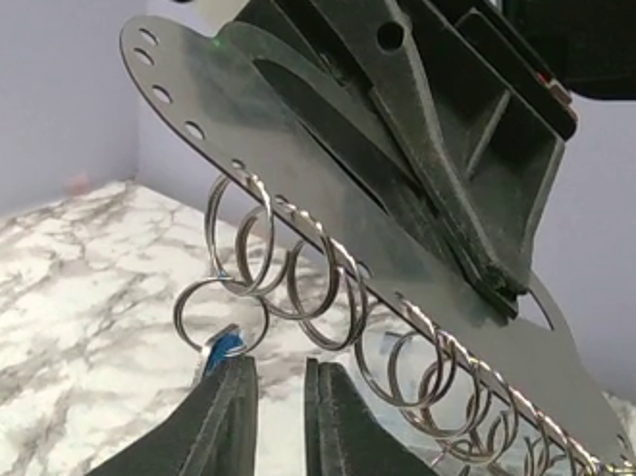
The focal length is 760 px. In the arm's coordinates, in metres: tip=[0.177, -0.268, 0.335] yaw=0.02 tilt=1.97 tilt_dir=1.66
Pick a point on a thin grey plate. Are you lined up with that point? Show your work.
Thin grey plate: pixel (203, 83)
Where the gripper would land if lowered straight down: below the image
Error right in the image ≈ -0.024 m
Error up in the image ≈ 0.021 m
Image right, in the arm's axes = (cos(yaw), sin(yaw)) = (cos(0.02), sin(0.02)) = (1.000, 0.020)
Image up, in the arm's axes = (-sin(yaw), cos(yaw)) = (-0.020, 1.000)
Move = error right * image right + error up * image up = -0.024 * (1.000, 0.020) + 0.021 * (-0.020, 1.000) = (-0.024, 0.021) m
New position = tip + move = (0.177, -0.268) + (-0.024, 0.021) = (0.153, -0.247) m
Distance to move = sqrt((-0.024)^2 + 0.021^2) = 0.032 m
Lined up (within 0.02 m)? 0.032 >= 0.02, so no
